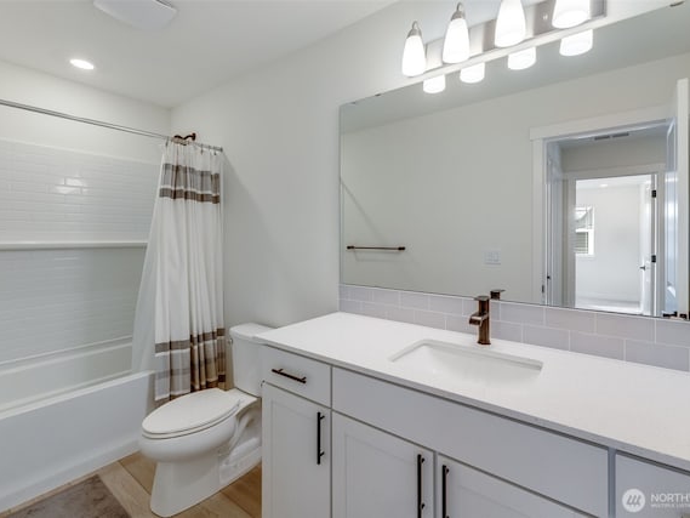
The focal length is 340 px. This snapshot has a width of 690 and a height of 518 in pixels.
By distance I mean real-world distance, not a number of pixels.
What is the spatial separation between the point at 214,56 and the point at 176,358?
1.86 meters

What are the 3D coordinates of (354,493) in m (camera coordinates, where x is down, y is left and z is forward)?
(0.74, -0.03, 1.06)

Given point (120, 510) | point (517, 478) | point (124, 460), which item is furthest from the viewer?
point (124, 460)

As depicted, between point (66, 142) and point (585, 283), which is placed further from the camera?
point (66, 142)

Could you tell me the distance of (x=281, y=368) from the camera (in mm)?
1274

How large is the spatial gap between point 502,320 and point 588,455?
67cm

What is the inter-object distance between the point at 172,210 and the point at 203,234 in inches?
9.8

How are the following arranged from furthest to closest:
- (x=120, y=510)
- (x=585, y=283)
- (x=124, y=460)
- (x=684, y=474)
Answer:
(x=124, y=460) → (x=120, y=510) → (x=585, y=283) → (x=684, y=474)

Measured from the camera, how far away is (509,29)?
47.9 inches

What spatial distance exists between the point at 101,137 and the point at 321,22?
6.41ft

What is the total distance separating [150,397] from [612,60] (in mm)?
2785

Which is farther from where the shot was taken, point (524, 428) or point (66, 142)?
point (66, 142)

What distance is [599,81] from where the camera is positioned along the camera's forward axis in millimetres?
1121

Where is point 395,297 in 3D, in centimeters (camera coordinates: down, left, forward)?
(19, -25, 163)

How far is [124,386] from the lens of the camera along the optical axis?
2.00 meters

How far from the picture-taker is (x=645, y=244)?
1084 millimetres

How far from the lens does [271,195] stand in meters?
2.14

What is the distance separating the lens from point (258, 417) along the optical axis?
2034 mm

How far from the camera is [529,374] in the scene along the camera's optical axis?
1090mm

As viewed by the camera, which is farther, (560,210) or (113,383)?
(113,383)

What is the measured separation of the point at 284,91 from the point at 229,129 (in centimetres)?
58

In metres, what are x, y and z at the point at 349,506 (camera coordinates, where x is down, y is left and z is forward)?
(0.79, -0.02, 1.08)

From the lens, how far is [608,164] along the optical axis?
44.3 inches
